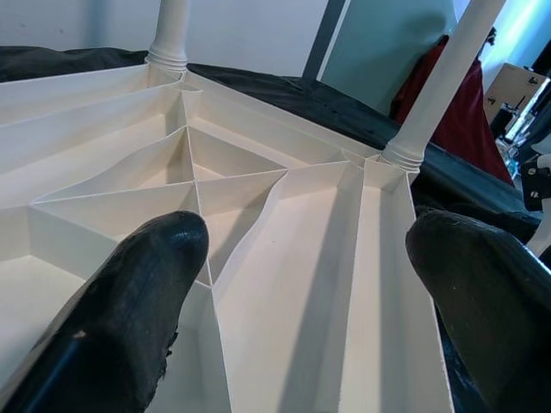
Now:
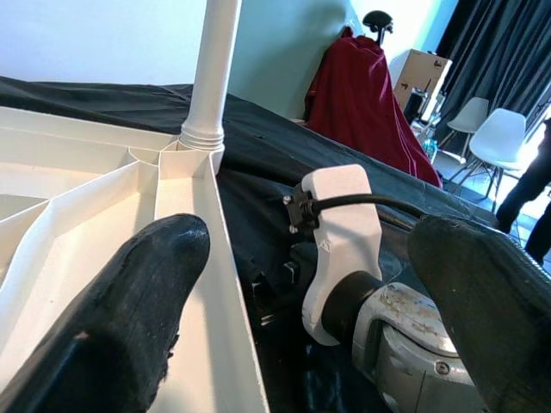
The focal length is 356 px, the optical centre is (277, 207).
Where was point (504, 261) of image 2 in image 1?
on the gripper
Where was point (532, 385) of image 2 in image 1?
on the gripper
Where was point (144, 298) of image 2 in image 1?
on the gripper
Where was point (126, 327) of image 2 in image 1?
on the gripper
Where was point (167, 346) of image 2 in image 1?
on the gripper
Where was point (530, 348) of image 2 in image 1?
on the gripper
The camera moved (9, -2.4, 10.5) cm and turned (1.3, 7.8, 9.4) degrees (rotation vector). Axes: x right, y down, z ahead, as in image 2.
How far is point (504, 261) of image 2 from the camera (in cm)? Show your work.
In image 1: it moves with the camera, so can't triangulate
Depth by eye ≈ 7.0 cm
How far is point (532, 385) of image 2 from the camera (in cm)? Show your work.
In image 1: it moves with the camera, so can't triangulate
Depth by eye ≈ 6.1 cm
